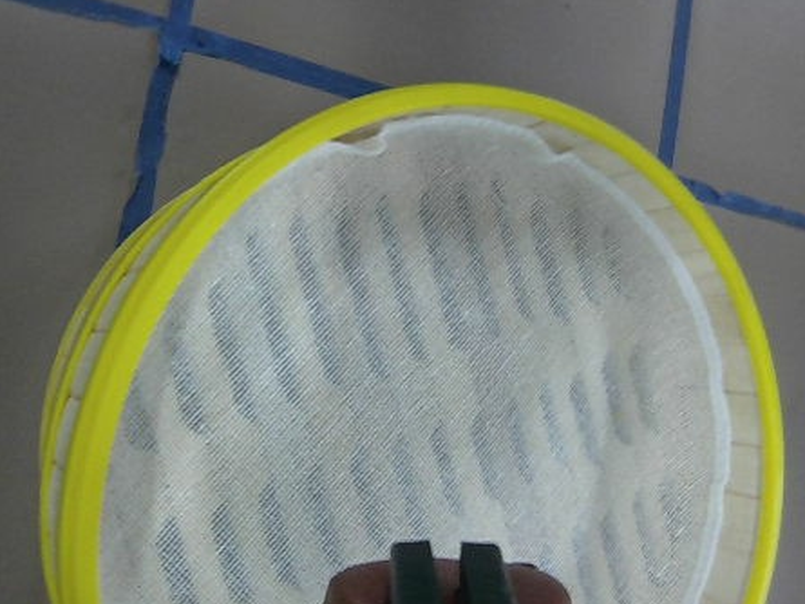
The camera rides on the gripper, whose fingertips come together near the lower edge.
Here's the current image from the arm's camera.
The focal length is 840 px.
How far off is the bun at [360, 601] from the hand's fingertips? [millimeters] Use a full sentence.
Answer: Right now, the bun at [360, 601] is 16 mm from the gripper tips.
